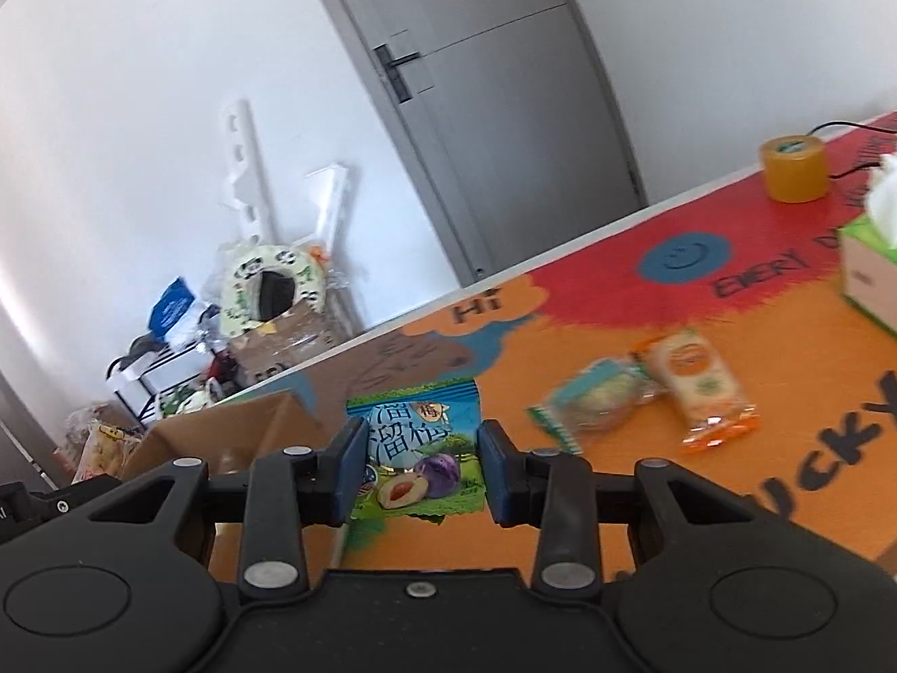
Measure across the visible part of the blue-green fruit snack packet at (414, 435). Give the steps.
Actual size ≈ 3.6 cm
Edges: (412, 387), (418, 516)
Apparent size = √((418 − 412)² + (516 − 387)²) = 129 px
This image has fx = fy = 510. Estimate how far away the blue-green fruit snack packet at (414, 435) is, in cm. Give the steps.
Depth = focal length × actual size / apparent size = 510 × 3.6 / 129 = 14.2 cm
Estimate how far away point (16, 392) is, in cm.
203.3
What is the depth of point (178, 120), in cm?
169.2
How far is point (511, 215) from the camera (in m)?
1.92
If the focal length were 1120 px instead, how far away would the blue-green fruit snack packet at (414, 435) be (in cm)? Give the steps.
Depth = focal length × actual size / apparent size = 1120 × 3.6 / 129 = 31.3 cm
